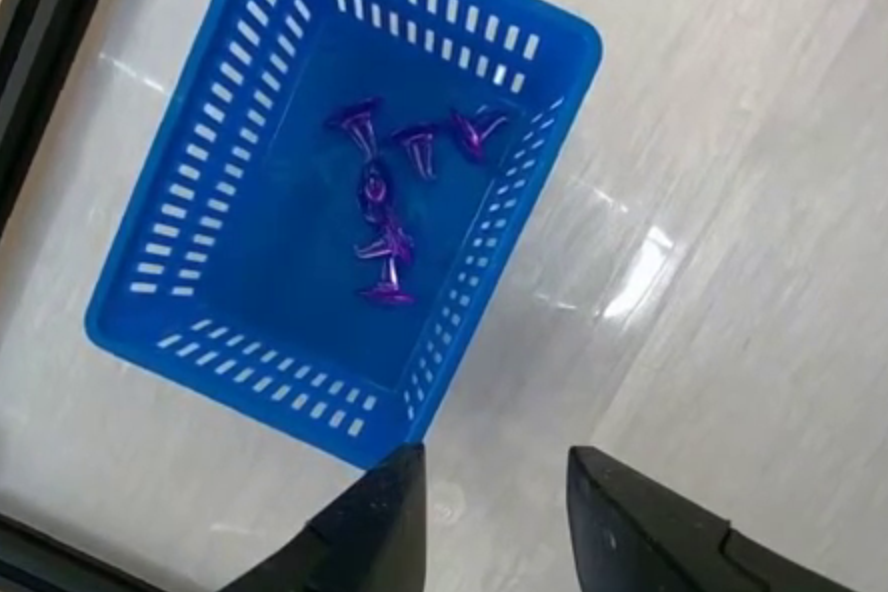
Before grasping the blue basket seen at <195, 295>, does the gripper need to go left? yes
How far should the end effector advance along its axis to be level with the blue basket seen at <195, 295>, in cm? 14.3
